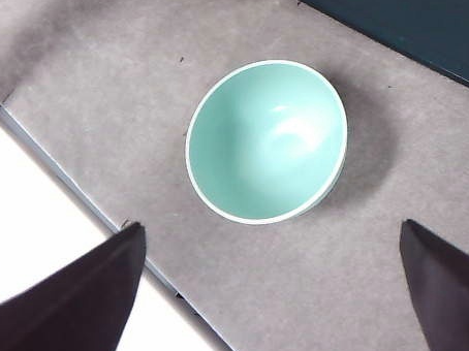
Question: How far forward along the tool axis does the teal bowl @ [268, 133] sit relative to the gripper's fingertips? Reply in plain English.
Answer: Depth-wise, along the approach, the teal bowl @ [268, 133] lies in front of the fingers by 9.8 inches.

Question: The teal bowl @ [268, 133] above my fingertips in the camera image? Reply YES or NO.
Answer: YES.

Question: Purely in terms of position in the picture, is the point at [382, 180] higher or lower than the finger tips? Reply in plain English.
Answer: In the picture, the point at [382, 180] appears higher than the finger tips.

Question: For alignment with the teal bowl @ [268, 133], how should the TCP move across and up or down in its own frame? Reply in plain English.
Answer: The sideways and vertical offset from the gripper's axis to the teal bowl @ [268, 133] is 0.2 inches to the left and 2.9 inches down.

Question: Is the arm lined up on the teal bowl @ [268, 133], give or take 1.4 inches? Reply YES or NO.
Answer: NO.

